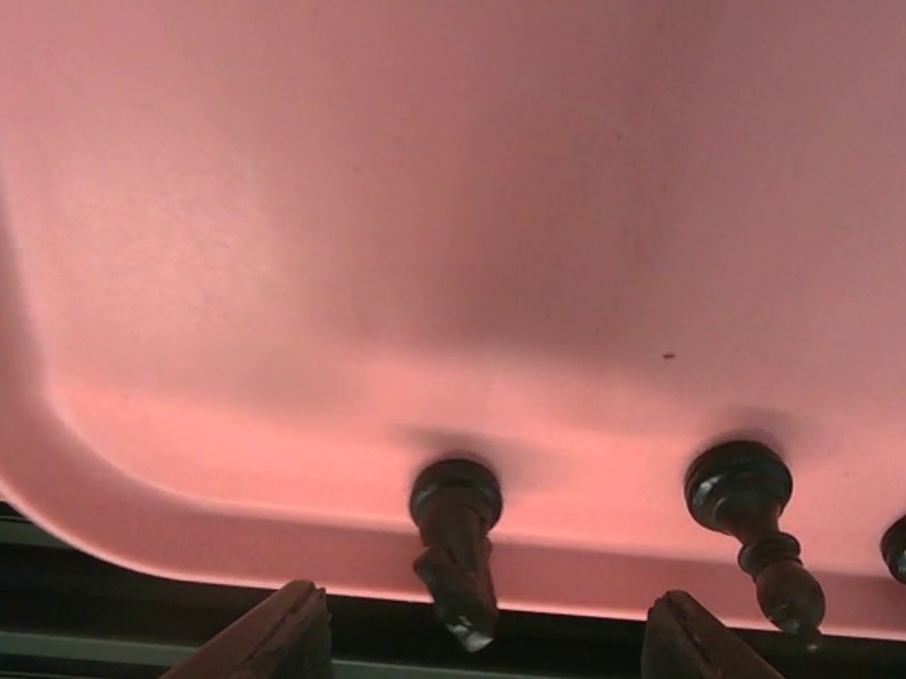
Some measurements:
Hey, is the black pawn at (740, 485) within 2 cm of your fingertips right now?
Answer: no
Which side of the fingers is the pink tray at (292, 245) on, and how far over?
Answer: Around 3.1 cm left.
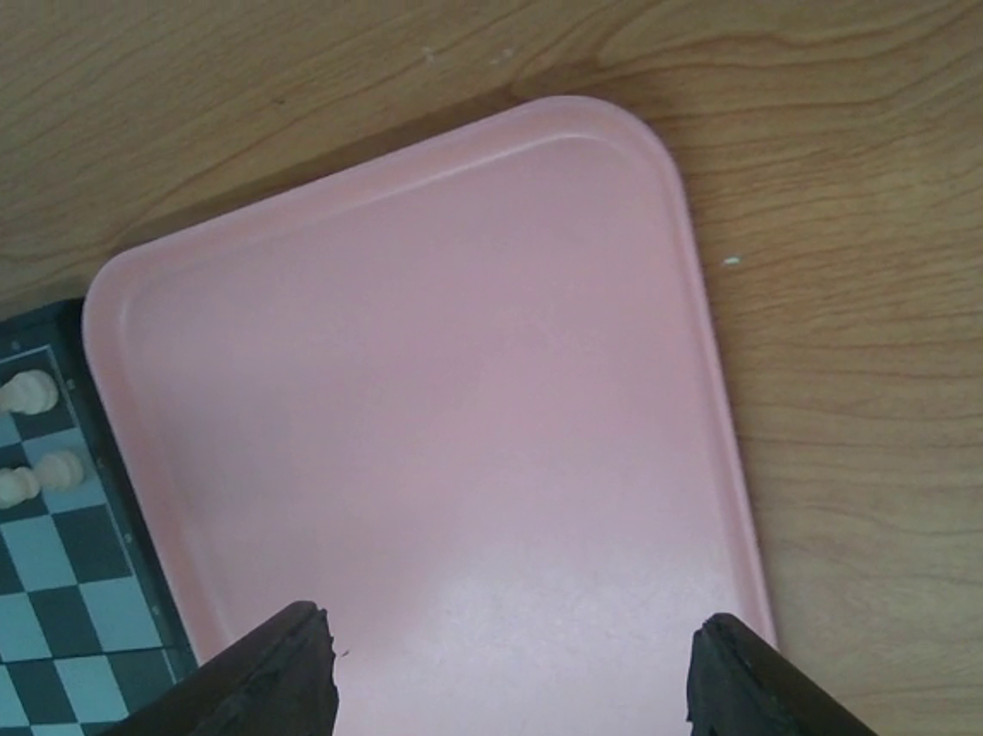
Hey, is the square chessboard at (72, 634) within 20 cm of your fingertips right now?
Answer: no
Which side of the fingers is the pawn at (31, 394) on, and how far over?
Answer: Around 18.4 cm left.
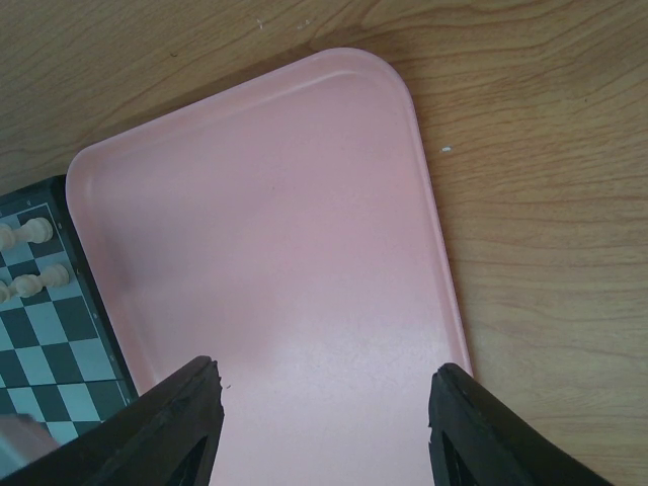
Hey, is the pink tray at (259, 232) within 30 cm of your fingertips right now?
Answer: yes
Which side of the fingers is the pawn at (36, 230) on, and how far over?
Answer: Around 18.8 cm left.
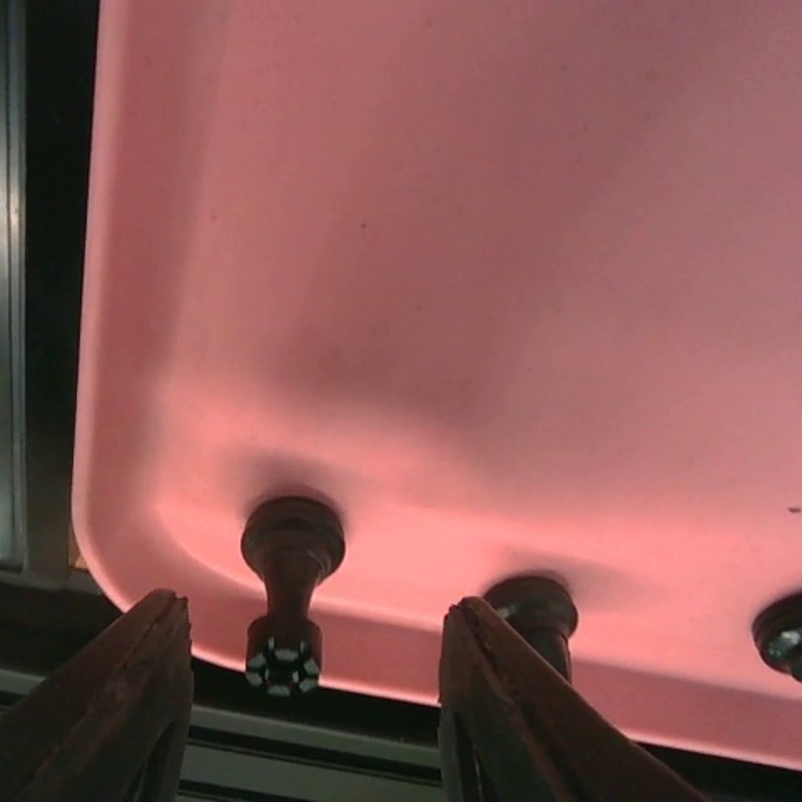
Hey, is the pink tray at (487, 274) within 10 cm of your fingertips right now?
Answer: yes
